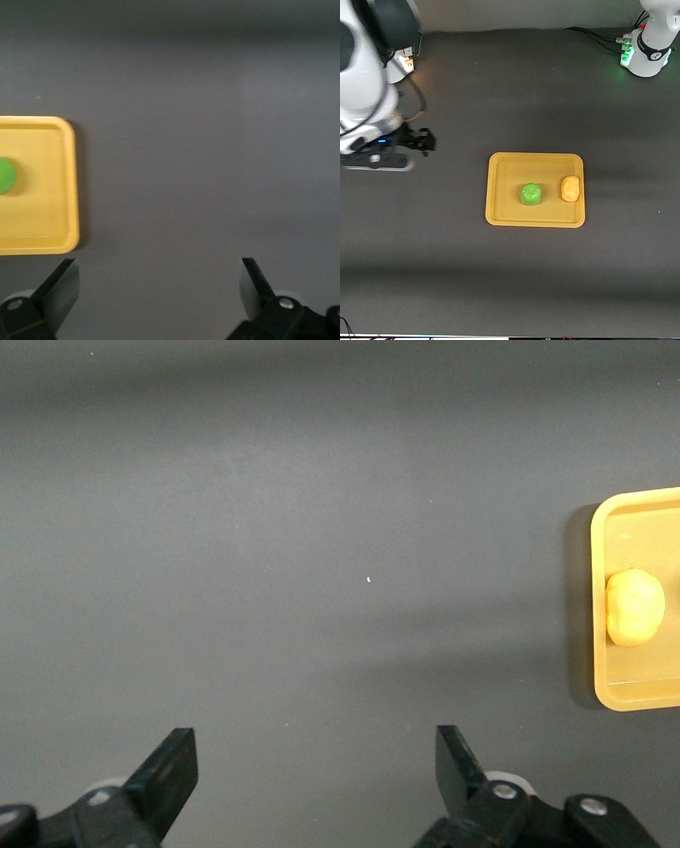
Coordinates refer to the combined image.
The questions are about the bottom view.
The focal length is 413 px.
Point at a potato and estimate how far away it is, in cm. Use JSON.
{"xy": [634, 609], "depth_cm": 45.8}
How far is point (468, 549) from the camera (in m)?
0.505
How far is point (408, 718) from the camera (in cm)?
54.1
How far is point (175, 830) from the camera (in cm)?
57.4
